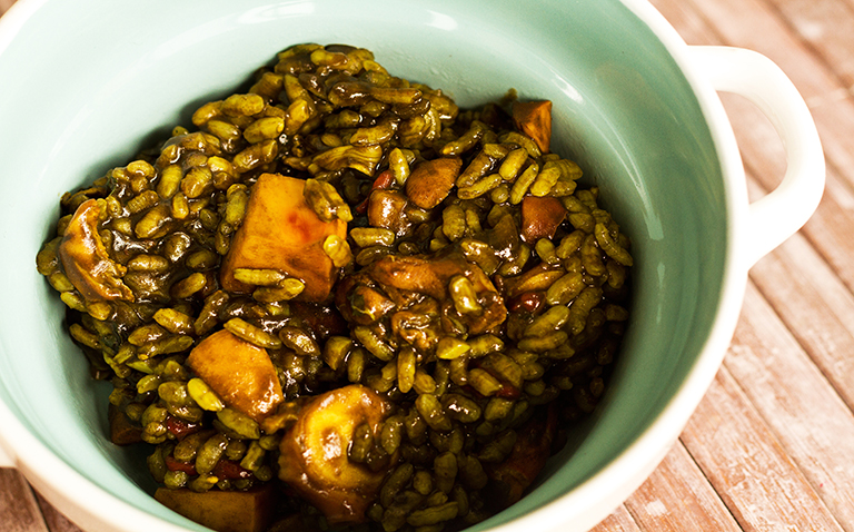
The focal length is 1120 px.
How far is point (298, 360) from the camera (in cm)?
18.3
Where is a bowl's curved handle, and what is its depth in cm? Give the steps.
Pixel: (790, 130)
Edges: (747, 50), (796, 230)
Span in pixels = √((796 − 747)² + (230 − 50)²) = 187 px
Physical span ≈ 2.9 cm
Distance = focal length × physical span ÷ span in pixels = 1120 × 2.9 ÷ 187 = 17.4 cm
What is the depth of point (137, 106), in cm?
20.3
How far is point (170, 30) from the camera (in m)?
0.20
